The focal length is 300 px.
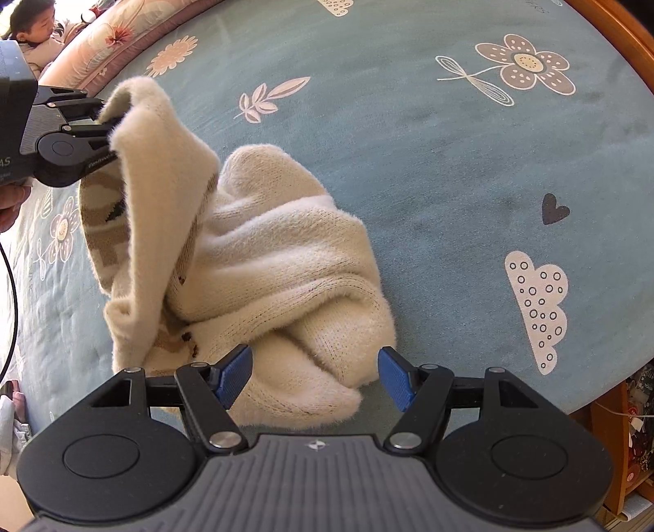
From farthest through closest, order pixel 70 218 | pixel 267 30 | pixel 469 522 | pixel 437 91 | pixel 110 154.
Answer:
pixel 70 218, pixel 267 30, pixel 437 91, pixel 110 154, pixel 469 522

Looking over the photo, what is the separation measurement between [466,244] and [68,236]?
73.2 cm

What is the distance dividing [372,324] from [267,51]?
48.2cm

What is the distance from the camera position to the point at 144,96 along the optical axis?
162mm

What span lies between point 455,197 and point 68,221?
0.73m

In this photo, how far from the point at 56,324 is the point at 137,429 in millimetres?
666

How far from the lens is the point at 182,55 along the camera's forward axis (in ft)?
1.61

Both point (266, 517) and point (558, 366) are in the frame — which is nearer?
point (266, 517)

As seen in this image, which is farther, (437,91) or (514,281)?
(437,91)

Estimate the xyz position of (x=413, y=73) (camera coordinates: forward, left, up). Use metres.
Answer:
(0.327, -0.132, 0.281)

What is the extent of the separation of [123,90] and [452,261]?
34.3 cm

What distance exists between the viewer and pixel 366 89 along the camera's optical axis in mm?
342

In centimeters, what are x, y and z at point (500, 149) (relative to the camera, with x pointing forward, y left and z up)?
(28.1, -21.4, 15.2)

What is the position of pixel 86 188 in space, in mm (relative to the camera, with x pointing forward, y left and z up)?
(189, 189, 77)

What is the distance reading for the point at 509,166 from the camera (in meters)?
0.28

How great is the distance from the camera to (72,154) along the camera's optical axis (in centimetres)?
14.7

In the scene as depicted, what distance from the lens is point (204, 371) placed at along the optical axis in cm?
9.5

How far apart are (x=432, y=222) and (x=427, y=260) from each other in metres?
0.04

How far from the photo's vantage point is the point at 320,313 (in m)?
0.22

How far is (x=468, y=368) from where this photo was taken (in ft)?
0.87

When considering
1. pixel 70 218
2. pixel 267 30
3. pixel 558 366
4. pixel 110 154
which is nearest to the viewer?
pixel 110 154

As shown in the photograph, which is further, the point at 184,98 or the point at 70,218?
the point at 70,218

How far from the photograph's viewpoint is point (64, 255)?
1.613 ft
